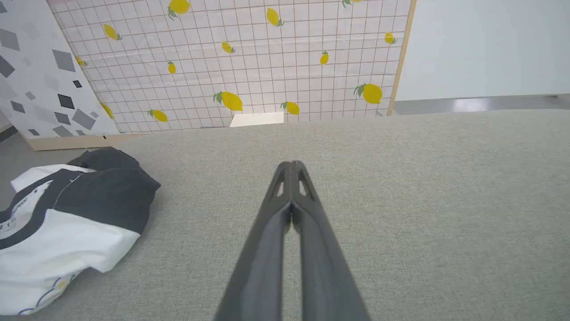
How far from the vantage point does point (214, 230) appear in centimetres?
25.5

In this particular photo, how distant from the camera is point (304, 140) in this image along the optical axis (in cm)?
38.7

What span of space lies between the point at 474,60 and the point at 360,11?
27.86 inches

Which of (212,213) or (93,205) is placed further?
(212,213)

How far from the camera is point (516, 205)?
24.6 cm

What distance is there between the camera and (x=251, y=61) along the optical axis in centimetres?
83.7

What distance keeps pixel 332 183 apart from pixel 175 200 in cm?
21.2

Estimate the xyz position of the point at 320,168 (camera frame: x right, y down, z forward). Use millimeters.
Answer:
(51, 11, 321)

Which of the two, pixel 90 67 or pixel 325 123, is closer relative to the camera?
pixel 325 123

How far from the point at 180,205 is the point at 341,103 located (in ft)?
2.689

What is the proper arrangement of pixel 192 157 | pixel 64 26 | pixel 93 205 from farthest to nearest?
pixel 64 26, pixel 192 157, pixel 93 205

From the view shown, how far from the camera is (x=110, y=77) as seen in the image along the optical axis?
87.1 cm

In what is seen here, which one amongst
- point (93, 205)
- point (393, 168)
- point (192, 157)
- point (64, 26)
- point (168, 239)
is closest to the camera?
point (93, 205)

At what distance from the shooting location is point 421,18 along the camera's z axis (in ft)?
2.947

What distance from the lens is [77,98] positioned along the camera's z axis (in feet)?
3.050

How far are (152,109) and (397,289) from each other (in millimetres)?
1095

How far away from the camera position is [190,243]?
244 millimetres

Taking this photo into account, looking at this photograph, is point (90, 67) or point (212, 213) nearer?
point (212, 213)

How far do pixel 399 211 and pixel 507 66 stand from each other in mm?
1346

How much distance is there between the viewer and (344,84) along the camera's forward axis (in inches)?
35.06

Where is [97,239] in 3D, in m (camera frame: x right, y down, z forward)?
(-0.177, 0.074, 0.200)

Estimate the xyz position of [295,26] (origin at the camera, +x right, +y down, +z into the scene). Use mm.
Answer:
(35, -478, 759)

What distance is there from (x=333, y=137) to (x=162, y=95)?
85.3 centimetres
